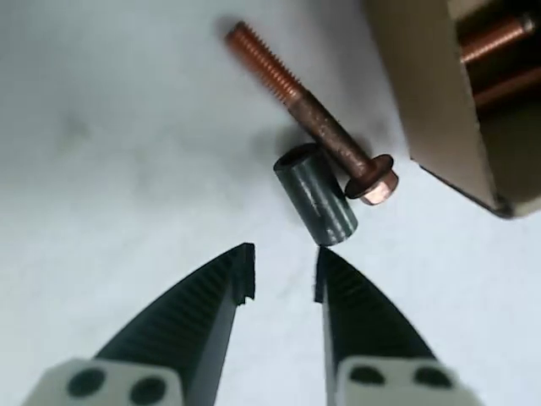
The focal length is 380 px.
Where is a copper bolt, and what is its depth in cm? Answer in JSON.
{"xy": [304, 106], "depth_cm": 12.5}
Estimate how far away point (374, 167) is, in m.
0.13
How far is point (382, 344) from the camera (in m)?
0.09
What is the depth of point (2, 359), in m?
0.16
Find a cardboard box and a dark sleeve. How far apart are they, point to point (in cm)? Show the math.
Cardboard box: pixel (427, 94), depth ≈ 11.0 cm
Dark sleeve: pixel (314, 194), depth ≈ 13.0 cm
Difference in the image plane ≈ 4.1 cm
Depth difference = 13.0 - 11.0 = 2.0 cm
Total distance = sqrt(difference in the image plane^2 + depth difference^2) = sqrt(4.1^2 + 2.0^2) = 4.6 cm
